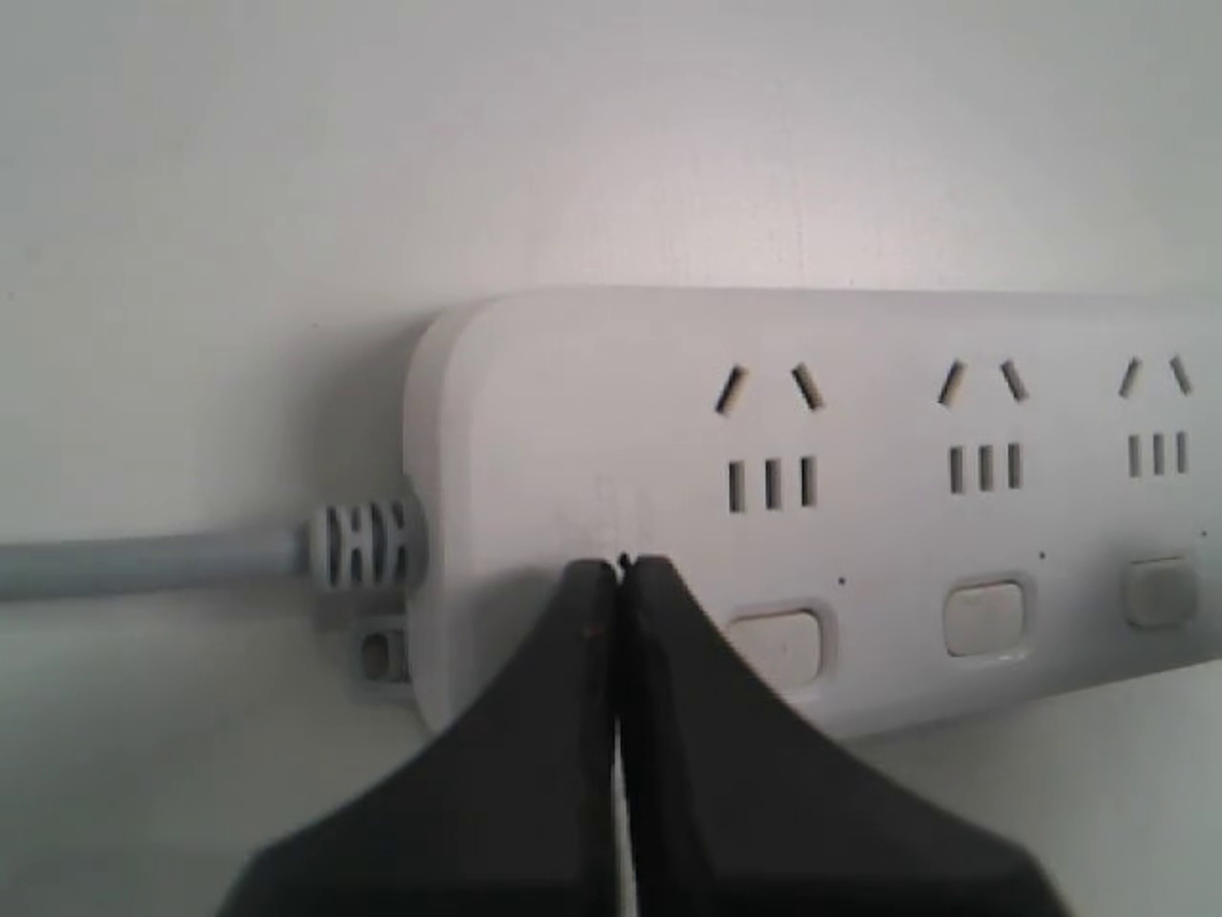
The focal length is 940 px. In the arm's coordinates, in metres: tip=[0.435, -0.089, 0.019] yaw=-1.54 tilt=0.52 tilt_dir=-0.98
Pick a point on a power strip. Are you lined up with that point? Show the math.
Power strip: at (940, 505)
Spot straight below the gripper: (515, 590)
Gap right in the picture ≈ 0.063 m
Gap up in the picture ≈ 0.014 m
Picture right, in the arm's axes = (cos(yaw), sin(yaw)) = (cos(-1.54), sin(-1.54)) = (0.031, -1.000)
Picture up, in the arm's axes = (-sin(yaw), cos(yaw)) = (1.000, 0.031)
Move = gap right × picture right + gap up × picture up = 0.063 × (0.031, -1.000) + 0.014 × (1.000, 0.031) = (0.016, -0.063) m
New position = tip + move = (0.435, -0.089) + (0.016, -0.063) = (0.451, -0.152) m
Distance to move = √(0.016² + (-0.063)²) = 0.065 m
Lined up (within 0.02 m)? 0.065 ≥ 0.02, so no
